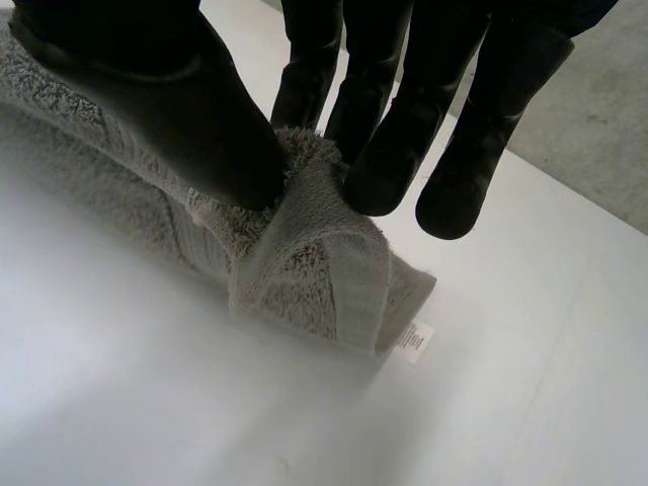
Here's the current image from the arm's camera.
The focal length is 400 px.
[request] How much farther away does point x=642, y=352 sit than point x=83, y=336, in centimeters? Number only.
[reply] 15.7
[request] How much farther away does the white care tag near x=412, y=339 sit than point x=163, y=301, in centimeters? Number only.
[reply] 4.6
[request] How much distance separates the camera from point x=272, y=358, in centimeters? Number only.
[reply] 29.1
[request] closest to cam between point x=485, y=412 and point x=521, y=249?
[reply] point x=485, y=412
[request] What's the as-the-crow-flies distance from the white care tag near x=412, y=339 to point x=96, y=436, in centimeters? Number only.
[reply] 23.7
